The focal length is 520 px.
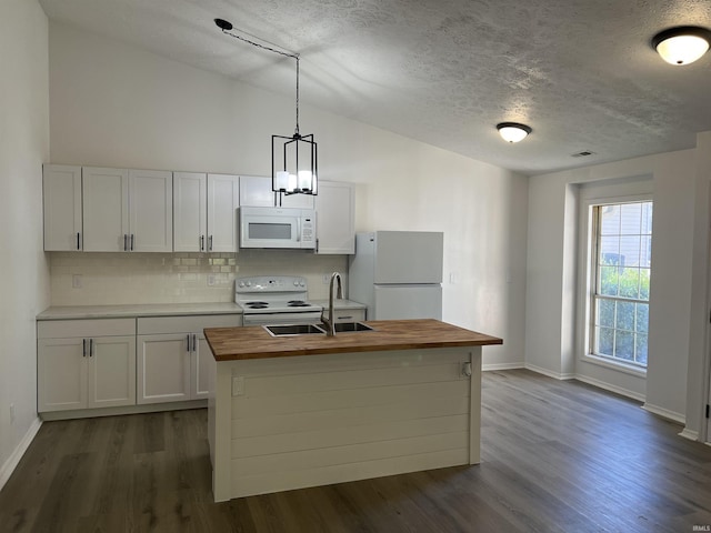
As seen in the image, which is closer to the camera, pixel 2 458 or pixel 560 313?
pixel 2 458

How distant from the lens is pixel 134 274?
480cm

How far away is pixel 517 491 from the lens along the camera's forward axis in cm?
303

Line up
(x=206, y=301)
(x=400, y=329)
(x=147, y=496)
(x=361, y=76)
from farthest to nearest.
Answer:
(x=206, y=301) > (x=361, y=76) > (x=400, y=329) > (x=147, y=496)

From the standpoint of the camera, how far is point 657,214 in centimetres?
462

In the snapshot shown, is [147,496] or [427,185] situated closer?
[147,496]

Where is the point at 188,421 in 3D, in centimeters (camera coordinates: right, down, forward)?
(-136, 126, 423)

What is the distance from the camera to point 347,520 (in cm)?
270

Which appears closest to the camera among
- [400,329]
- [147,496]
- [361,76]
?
[147,496]

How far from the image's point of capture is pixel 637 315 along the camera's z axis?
5094mm

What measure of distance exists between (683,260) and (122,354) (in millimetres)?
4753

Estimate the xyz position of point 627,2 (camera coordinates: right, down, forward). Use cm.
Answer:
(132, -128, 252)

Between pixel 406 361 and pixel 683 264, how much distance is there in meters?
2.76

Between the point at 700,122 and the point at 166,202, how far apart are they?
430cm

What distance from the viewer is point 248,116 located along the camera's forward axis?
16.8 ft

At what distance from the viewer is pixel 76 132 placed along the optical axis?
460 centimetres

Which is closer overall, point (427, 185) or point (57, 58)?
point (57, 58)

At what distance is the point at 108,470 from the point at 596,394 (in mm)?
4344

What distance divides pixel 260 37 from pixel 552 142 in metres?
2.74

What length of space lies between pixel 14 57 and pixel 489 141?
157 inches

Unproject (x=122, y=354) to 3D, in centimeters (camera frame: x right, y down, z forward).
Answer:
(-191, 72, 426)

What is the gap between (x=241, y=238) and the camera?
4.75 meters

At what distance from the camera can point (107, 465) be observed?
333 cm
